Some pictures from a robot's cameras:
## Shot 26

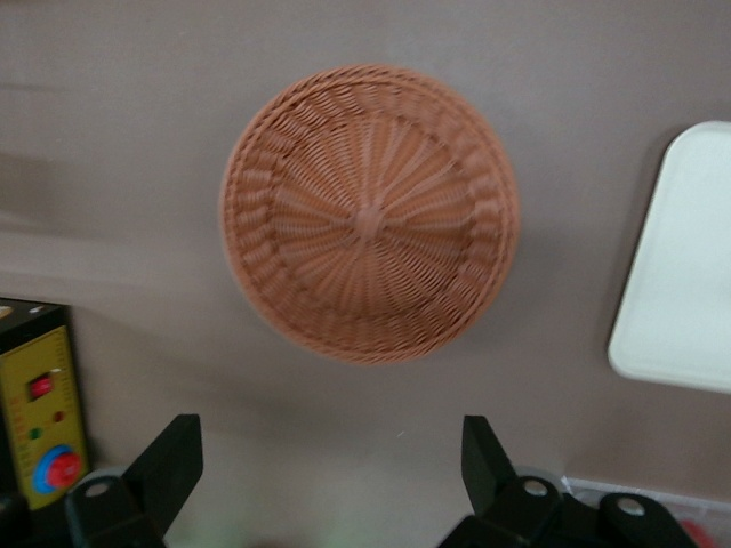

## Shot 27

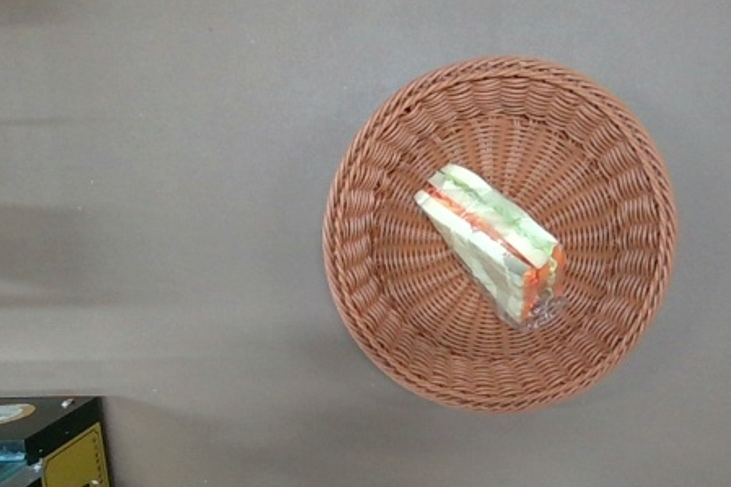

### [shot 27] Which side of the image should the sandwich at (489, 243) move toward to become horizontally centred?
Left.

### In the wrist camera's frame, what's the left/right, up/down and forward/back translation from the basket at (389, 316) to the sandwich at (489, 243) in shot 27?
Right 3.2 in; up 2.1 in; back 3.8 in.

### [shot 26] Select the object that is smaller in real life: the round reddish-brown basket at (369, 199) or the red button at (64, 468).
The red button.

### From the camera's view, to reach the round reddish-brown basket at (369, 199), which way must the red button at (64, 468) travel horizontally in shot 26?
Right.

